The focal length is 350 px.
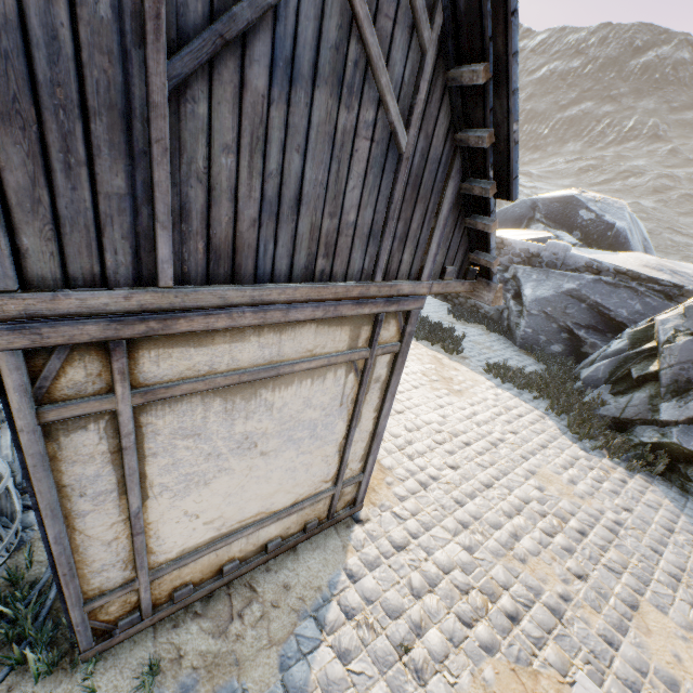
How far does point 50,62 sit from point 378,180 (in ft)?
5.87

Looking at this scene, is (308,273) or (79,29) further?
(308,273)

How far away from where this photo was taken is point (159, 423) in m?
2.29

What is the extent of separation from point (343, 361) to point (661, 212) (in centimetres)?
5398

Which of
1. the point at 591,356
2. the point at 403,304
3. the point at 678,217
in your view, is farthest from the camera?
the point at 678,217

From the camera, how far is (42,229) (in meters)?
1.53

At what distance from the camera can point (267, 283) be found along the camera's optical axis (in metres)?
2.33

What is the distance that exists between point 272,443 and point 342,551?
76.4 inches

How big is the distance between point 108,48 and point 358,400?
2.90 metres

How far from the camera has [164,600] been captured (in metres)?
3.12

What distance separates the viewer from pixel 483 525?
4.75m

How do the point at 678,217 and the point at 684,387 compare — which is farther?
the point at 678,217

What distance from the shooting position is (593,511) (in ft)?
17.6

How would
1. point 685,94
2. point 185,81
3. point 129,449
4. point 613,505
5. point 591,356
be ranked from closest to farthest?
point 185,81
point 129,449
point 613,505
point 591,356
point 685,94

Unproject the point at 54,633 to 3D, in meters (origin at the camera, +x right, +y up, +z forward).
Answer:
(-2.42, -2.39, 2.88)

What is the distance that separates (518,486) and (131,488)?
5445mm

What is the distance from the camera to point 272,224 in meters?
2.16

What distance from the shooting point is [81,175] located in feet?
5.03

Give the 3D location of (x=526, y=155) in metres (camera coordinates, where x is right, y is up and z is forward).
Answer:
(35.09, 37.20, 67.44)

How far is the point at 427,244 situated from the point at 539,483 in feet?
15.7

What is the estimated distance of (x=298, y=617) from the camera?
3369mm

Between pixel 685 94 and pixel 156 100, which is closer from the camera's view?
pixel 156 100

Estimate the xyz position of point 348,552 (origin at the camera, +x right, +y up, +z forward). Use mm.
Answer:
(19, -2409, 4047)
